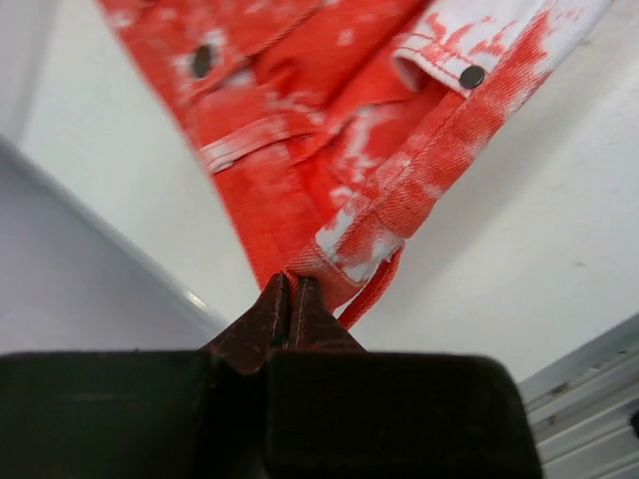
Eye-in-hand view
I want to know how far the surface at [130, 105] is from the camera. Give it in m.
0.276

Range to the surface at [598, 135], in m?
0.202

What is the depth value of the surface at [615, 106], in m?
0.195

